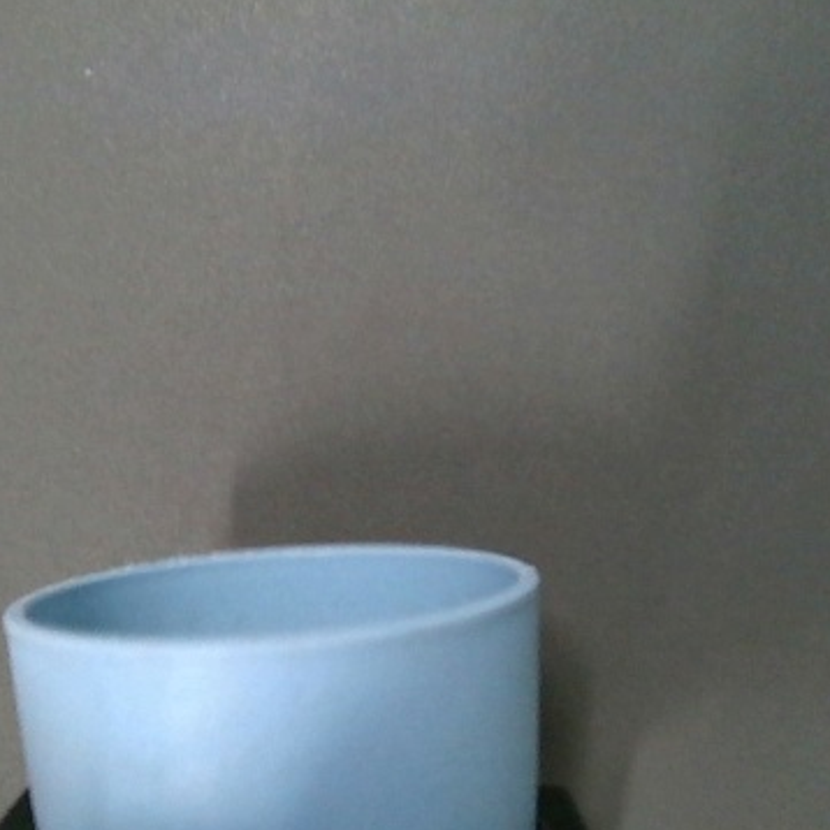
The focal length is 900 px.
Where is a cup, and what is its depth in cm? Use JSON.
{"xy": [281, 740], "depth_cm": 10.2}
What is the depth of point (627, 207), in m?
0.178
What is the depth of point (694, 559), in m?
0.182
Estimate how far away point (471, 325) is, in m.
0.184
